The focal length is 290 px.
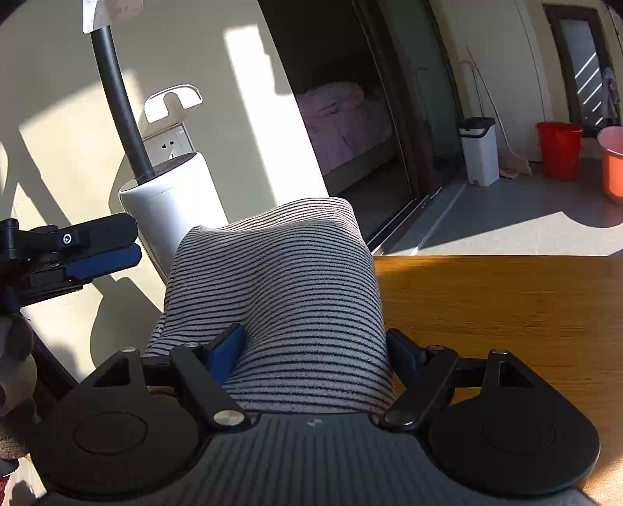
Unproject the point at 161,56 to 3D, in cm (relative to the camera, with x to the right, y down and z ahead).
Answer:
(-29.9, -40.8, 39.8)

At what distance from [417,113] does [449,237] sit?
0.640 m

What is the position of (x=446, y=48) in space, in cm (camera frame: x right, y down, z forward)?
(93.0, -153.7, 147.1)

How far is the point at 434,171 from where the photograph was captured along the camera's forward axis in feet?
5.074

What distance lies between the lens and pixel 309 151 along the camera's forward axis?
710 millimetres

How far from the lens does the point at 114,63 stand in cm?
22.7

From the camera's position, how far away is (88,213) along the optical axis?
1.250 feet

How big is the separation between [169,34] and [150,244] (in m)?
0.468

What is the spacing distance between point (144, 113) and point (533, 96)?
214.6 centimetres

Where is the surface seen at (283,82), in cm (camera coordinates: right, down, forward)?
(-7.6, -44.9, 60.9)

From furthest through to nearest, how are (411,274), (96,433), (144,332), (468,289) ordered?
1. (144,332)
2. (411,274)
3. (468,289)
4. (96,433)

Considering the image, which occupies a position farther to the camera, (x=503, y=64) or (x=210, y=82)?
(x=503, y=64)

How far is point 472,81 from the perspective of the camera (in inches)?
58.74

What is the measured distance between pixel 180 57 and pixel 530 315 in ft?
2.189

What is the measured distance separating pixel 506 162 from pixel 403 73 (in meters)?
0.951

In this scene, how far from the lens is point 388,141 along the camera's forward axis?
7.215 feet

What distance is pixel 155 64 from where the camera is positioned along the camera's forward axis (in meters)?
0.395

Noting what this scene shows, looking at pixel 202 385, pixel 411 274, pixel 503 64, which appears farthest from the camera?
pixel 503 64

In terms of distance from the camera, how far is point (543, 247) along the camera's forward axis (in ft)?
3.042

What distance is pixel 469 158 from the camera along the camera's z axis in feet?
4.992

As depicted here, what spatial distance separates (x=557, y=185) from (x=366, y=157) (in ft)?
4.413

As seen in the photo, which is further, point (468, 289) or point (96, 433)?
point (468, 289)

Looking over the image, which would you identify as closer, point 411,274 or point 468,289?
point 468,289
